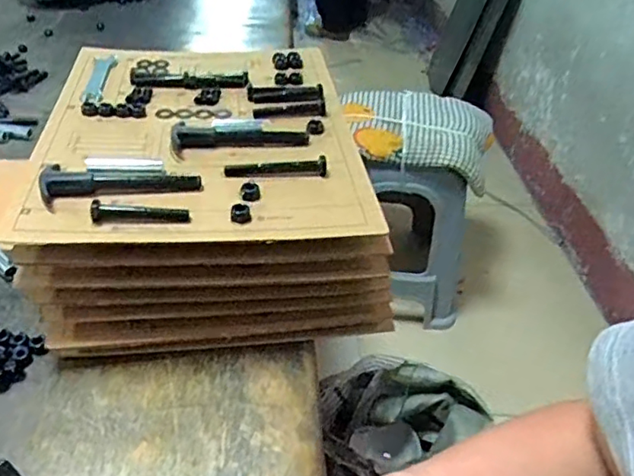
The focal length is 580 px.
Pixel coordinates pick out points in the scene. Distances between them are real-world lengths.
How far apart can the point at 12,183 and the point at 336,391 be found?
735 millimetres

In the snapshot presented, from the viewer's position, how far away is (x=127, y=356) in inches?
19.21

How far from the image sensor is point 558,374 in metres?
1.676

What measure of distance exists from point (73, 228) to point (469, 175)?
3.537 feet

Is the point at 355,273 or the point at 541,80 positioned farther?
the point at 541,80

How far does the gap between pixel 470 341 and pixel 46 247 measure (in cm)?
142.2

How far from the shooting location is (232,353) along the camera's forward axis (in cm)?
50.6

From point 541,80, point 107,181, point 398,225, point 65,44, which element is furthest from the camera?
point 541,80

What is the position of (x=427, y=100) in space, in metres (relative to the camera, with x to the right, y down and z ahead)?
(0.282, -0.354, 1.521)

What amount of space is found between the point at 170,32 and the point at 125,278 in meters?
0.825

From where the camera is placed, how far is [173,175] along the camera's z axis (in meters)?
0.494

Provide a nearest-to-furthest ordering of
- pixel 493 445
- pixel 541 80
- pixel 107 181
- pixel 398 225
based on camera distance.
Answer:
pixel 493 445 → pixel 107 181 → pixel 398 225 → pixel 541 80

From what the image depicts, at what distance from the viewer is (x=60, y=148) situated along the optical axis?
51.1 cm

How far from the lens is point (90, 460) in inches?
16.41

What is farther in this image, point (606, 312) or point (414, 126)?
point (606, 312)

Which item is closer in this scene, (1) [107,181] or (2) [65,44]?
(1) [107,181]

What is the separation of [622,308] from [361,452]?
3.075ft

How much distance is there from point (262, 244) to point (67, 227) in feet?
0.497

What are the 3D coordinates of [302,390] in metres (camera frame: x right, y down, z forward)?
(-0.013, 0.127, 0.482)

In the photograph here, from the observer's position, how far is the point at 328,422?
112.3cm

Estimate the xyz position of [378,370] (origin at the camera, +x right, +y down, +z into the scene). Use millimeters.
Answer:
(120, 263, 1159)

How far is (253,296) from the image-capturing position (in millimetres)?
477

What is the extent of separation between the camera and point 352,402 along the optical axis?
1.146 metres
